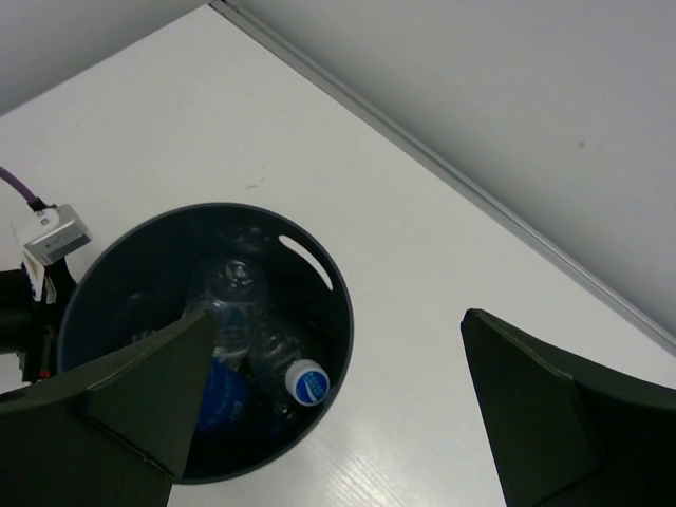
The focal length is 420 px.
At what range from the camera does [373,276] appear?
22.49 inches

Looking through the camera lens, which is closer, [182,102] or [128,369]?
[128,369]

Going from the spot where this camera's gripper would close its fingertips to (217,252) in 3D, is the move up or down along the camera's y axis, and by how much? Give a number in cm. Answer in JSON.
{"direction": "up", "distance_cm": 2.7}

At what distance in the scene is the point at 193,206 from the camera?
31.1 cm

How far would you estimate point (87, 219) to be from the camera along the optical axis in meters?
0.561

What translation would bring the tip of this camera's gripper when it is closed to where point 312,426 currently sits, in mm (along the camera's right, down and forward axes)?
(-20, 92, 131)

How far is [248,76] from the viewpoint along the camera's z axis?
698 millimetres

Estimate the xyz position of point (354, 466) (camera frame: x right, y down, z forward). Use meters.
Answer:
(0.010, 0.236, 0.469)

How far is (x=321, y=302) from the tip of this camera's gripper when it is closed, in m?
0.199

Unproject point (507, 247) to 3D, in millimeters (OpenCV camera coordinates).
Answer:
(239, -16, 612)

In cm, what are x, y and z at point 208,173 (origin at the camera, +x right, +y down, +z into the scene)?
(-20.2, -12.5, 61.1)

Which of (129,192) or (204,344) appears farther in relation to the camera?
(129,192)

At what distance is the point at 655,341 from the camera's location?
580mm

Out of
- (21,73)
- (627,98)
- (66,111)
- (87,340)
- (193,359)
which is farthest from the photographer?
(21,73)

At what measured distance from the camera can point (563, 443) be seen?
0.271 ft

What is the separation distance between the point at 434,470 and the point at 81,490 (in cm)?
47.6

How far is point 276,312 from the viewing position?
1.243 ft

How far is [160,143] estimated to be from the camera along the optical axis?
0.624 metres

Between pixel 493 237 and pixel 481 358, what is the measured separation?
52.2cm

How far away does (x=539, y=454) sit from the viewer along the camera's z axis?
9.3 cm

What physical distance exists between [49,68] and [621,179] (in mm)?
919

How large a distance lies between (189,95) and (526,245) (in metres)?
0.579

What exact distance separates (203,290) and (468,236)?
0.401 metres

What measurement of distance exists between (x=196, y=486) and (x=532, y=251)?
21.09 inches

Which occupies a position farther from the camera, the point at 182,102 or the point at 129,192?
the point at 182,102

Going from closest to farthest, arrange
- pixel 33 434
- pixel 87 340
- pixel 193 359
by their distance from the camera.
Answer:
pixel 33 434, pixel 193 359, pixel 87 340

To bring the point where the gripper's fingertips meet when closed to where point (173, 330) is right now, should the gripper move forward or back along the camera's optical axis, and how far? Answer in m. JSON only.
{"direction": "back", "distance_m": 0.029}
